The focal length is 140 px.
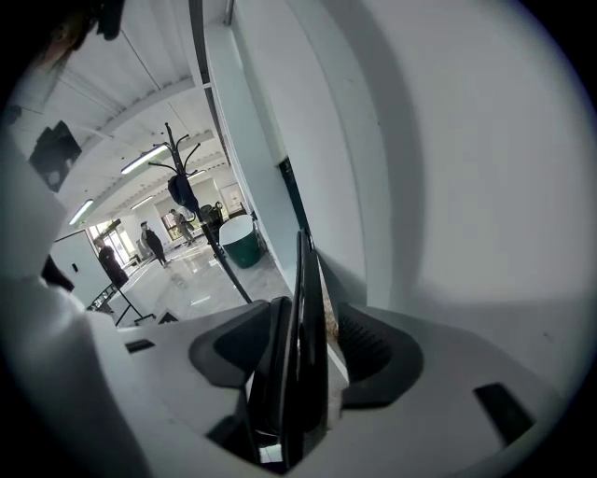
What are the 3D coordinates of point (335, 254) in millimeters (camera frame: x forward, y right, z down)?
(146, 38, 20)

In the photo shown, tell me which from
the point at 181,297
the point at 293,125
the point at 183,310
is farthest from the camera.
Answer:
the point at 181,297

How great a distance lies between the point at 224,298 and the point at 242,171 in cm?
160.0

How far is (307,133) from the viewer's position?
103mm

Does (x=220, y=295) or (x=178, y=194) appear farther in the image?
(x=220, y=295)

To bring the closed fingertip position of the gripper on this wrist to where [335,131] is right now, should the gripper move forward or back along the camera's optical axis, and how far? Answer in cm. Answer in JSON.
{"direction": "back", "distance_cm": 2.6}

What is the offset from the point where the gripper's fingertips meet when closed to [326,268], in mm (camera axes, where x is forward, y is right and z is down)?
(55, 39, -14)

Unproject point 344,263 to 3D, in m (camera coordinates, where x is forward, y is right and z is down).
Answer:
(0.138, 0.046, 0.029)

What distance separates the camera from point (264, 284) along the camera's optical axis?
5.544 ft

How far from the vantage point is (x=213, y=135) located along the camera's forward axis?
2789 mm

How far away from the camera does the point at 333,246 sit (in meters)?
0.141

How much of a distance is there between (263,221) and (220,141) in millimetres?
3854

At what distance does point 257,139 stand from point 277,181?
0.987 feet

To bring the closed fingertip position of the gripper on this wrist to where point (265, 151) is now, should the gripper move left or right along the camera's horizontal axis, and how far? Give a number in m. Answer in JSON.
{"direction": "left", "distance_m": 0.209}

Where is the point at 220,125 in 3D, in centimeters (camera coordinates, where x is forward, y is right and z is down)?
(238.8, -172.6, -241.4)

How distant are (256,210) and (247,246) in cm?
134.5

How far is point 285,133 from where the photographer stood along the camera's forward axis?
0.130 meters

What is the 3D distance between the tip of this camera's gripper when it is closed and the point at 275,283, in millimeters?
1651

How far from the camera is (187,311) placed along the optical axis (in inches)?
60.30

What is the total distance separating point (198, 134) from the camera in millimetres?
2600

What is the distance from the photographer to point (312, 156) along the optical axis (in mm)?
111

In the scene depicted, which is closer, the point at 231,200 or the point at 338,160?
the point at 338,160

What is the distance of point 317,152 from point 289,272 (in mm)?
1032

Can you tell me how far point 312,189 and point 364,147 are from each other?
0.066 m

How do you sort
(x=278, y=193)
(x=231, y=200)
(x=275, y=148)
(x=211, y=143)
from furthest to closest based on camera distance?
(x=231, y=200), (x=211, y=143), (x=278, y=193), (x=275, y=148)

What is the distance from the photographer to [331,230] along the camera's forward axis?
0.133 m

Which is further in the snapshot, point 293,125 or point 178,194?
point 178,194
